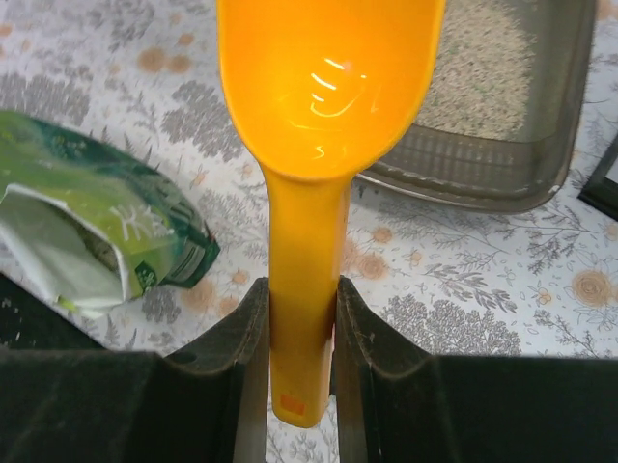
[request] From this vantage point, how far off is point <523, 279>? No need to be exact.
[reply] about 42 centimetres
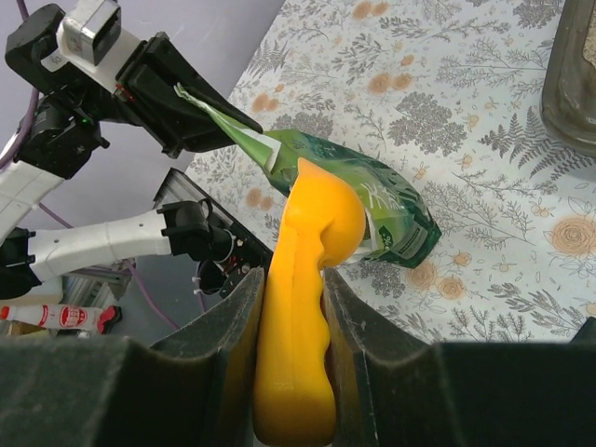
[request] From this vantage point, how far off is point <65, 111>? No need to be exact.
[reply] about 38 centimetres
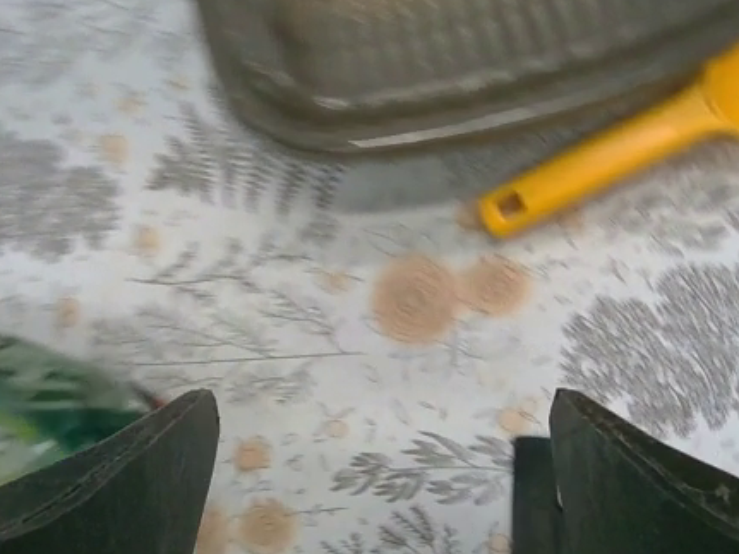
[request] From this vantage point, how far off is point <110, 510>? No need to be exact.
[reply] about 9 centimetres
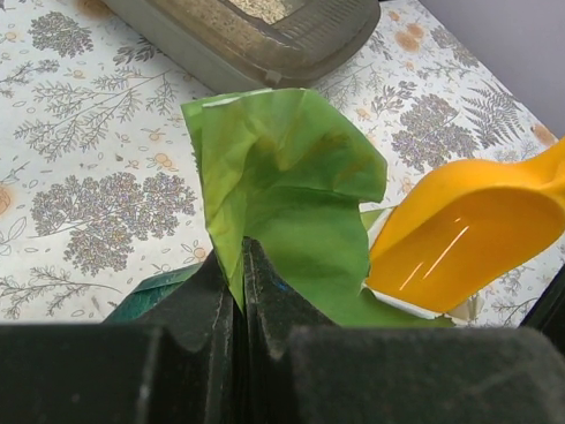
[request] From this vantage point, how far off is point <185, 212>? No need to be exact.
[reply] about 39 centimetres
